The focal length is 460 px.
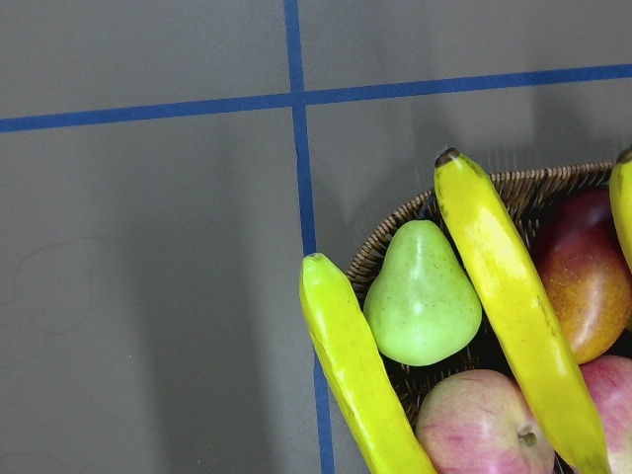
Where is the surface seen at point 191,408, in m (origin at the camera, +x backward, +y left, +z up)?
(-0.353, 0.097, -0.134)

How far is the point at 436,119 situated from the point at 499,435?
0.22 meters

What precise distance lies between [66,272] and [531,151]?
0.36 metres

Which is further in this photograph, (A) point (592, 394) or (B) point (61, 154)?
(B) point (61, 154)

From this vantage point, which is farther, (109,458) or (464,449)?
(109,458)

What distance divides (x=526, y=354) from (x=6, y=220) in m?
0.38

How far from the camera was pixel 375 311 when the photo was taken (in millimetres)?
286

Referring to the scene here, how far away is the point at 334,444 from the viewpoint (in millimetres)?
353

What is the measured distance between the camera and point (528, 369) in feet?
0.88

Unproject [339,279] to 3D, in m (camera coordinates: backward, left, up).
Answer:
(-0.267, -0.013, -0.026)

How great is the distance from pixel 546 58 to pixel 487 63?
44mm

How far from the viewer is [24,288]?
1.149 feet

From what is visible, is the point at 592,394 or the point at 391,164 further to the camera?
the point at 391,164

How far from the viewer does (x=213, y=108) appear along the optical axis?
341mm

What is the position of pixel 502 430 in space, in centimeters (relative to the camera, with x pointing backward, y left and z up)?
(-26.8, -11.0, -11.5)

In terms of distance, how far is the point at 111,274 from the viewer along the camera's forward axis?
349 millimetres

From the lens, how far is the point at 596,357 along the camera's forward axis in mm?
294

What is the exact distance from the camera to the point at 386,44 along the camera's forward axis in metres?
0.34

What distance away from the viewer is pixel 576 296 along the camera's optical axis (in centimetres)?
28.4

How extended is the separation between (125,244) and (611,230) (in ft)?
1.09

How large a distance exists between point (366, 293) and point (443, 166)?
10.5 centimetres
